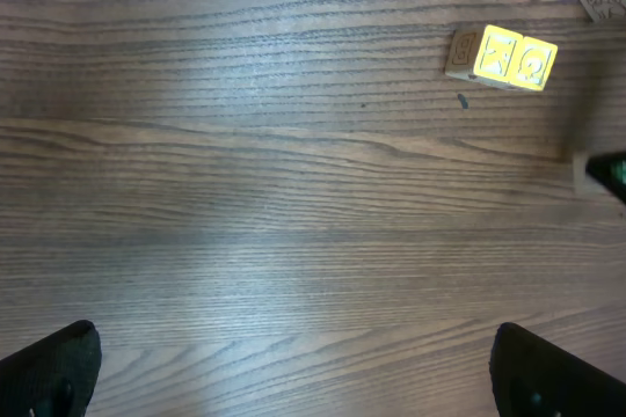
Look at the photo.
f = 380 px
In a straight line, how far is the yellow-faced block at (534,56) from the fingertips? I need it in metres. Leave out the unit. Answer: 0.257
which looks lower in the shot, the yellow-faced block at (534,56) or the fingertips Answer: the fingertips
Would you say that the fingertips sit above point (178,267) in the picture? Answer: no
